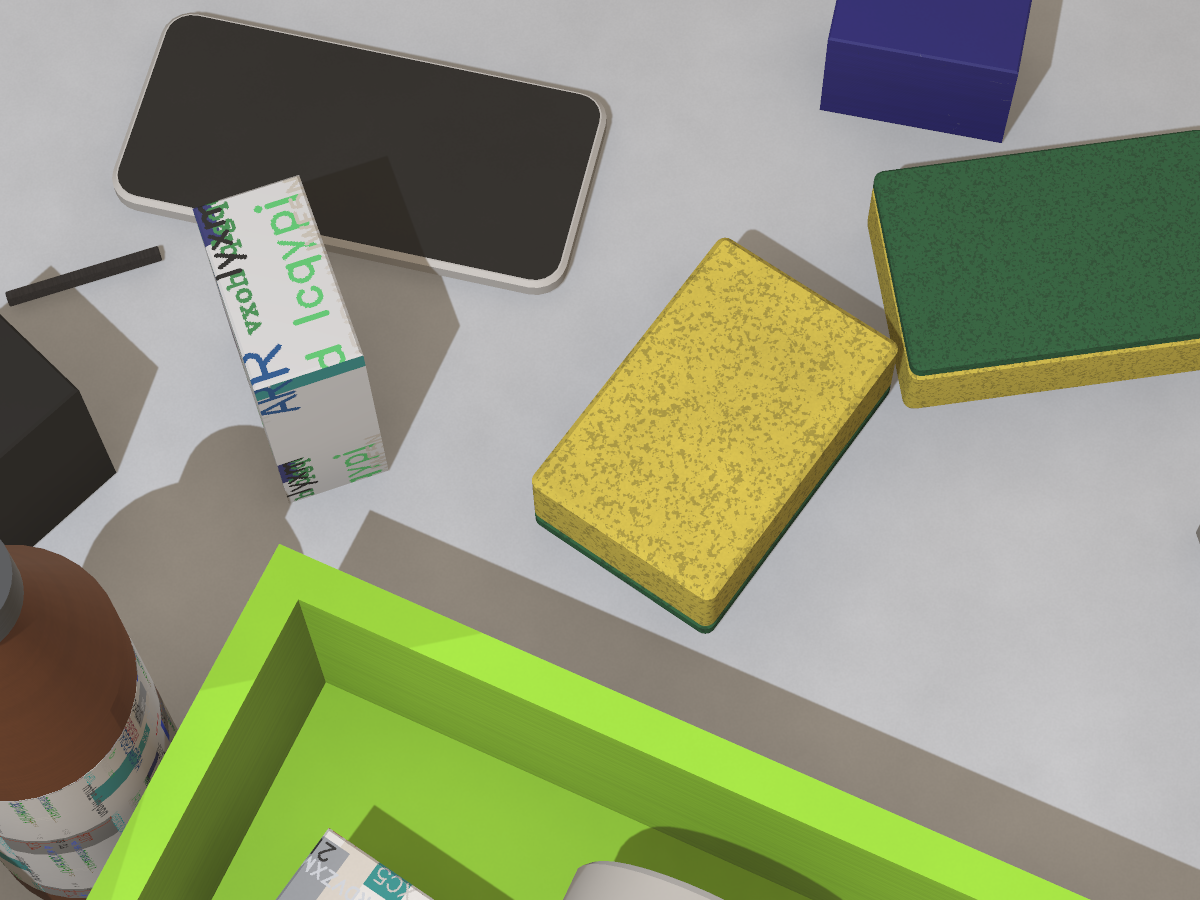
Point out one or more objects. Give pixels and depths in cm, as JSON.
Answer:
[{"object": "block", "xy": [926, 63], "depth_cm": 86.3}, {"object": "sponge", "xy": [714, 434], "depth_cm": 82.4}]

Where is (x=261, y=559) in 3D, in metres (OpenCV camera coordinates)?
(-0.102, 0.033, 0.846)

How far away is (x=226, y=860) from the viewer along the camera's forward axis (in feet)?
2.626

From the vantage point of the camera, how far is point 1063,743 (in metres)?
0.820

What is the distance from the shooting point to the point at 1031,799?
81.3 centimetres

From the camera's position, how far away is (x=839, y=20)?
86.5cm

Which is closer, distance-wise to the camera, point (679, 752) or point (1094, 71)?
point (679, 752)

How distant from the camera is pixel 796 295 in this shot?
841 millimetres

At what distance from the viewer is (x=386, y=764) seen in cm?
81.7

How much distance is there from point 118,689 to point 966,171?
320mm

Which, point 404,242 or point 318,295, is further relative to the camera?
point 404,242

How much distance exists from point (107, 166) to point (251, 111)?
5.0cm

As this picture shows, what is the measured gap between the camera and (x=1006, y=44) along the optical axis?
860mm

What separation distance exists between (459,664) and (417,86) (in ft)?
0.749

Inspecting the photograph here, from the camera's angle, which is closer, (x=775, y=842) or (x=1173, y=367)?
(x=775, y=842)

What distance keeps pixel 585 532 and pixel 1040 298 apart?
0.505ft

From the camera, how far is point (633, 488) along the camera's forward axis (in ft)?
2.683

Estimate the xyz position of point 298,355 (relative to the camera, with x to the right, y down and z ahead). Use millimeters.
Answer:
(-84, -26, 778)
